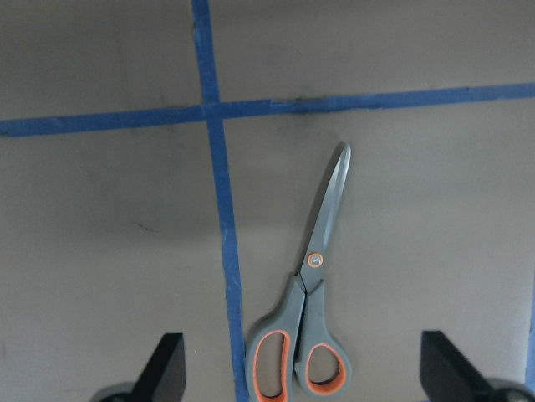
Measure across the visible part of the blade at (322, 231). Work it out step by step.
True size ≈ 10.4 cm
Edge pixels: (306, 289), (348, 144)
Size in pixels = √((348 − 306)² + (289 − 144)²) = 151 px
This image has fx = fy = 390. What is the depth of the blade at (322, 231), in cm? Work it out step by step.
Depth = focal length × true size / size in pixels = 390 × 10.4 / 151 = 26.9 cm
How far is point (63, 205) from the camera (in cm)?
24.5
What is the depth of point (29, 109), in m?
0.23
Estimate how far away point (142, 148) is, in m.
0.24
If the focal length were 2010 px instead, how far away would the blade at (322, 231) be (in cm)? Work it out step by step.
Depth = focal length × true size / size in pixels = 2010 × 10.4 / 151 = 138.4 cm
